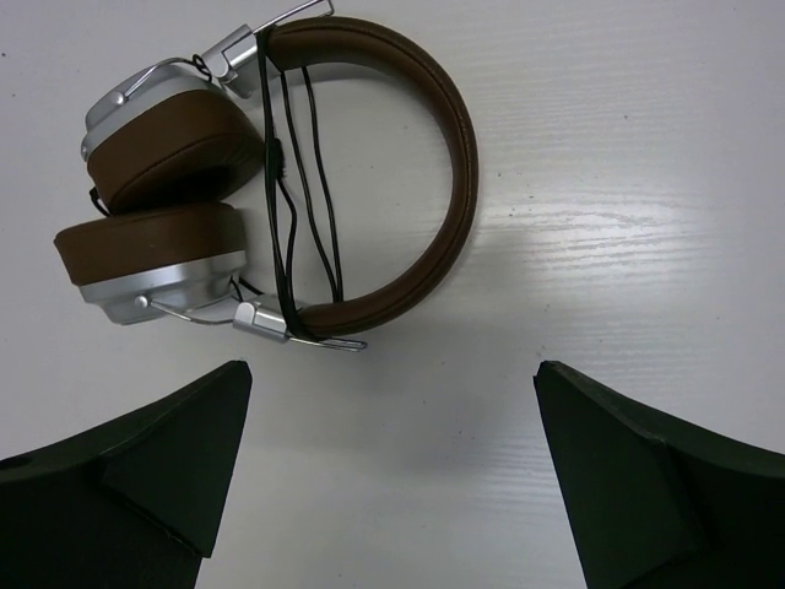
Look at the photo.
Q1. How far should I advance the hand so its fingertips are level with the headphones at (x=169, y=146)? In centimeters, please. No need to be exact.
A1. 9 cm

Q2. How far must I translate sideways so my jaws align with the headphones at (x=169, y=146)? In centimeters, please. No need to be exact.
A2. Left 9 cm

